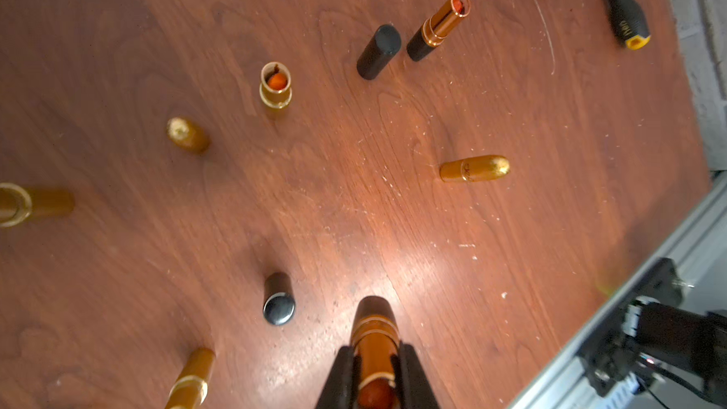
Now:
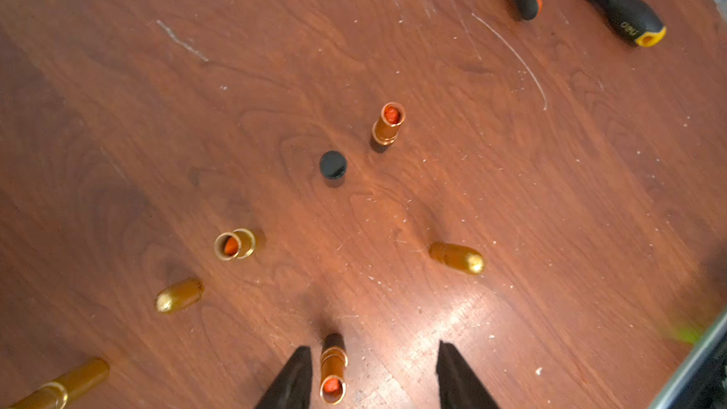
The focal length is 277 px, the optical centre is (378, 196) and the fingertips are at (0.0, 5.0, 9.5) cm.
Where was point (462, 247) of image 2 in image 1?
[485, 156]
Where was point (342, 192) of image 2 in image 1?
[372, 87]
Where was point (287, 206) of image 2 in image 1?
[316, 82]
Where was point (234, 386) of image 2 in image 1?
[229, 255]
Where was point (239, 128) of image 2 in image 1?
out of view
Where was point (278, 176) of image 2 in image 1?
[311, 46]
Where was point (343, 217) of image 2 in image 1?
[369, 112]
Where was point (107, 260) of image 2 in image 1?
[89, 72]
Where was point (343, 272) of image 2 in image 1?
[359, 165]
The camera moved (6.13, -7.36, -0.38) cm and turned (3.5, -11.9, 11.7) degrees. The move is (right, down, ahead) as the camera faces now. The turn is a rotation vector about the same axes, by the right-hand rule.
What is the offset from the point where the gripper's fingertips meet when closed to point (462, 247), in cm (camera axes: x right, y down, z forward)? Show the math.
Match in image 1: (485, 156)
Lens distortion: small
Without the rotation = (485, 156) rotated by (-3.5, 11.9, -11.7) degrees = (546, 141)
Parallax in y = 141 − 247 = -106 px
Pixels from centre = 141 − 196 = -55 px
Depth = (focal length × move down − pixels from centre × move ahead) / parallax = (277 × (-7.36) − (-55) × (-0.38)) / (-106) = (-2038.72 − 20.9) / (-106) = -2059.62 / (-106) = 19.4 cm
Right of the camera ≈ 5.9 cm
Down from the camera ≈ 3.3 cm
Offset = (right, down, depth) − fingertips = (5.9, 3.3, 19.4) − (0.0, 5.0, 9.5) = (5.9, -1.7, 9.9) cm
Would closing now pinch that exact spot? no
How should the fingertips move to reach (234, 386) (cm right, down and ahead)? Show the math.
Match in image 1: (229, 255)
Lens distortion: small, but non-square pixels can throw off triangulation
Estimated depth ≈ 22.4 cm
Right of the camera ≈ -11.6 cm
Down from the camera ≈ 14.4 cm
Offset = (right, down, depth) − fingertips = (-11.6, 14.4, 22.4) − (0.0, 5.0, 9.5) = (-11.6, 9.4, 12.9) cm
Would closing now pinch that exact spot? no
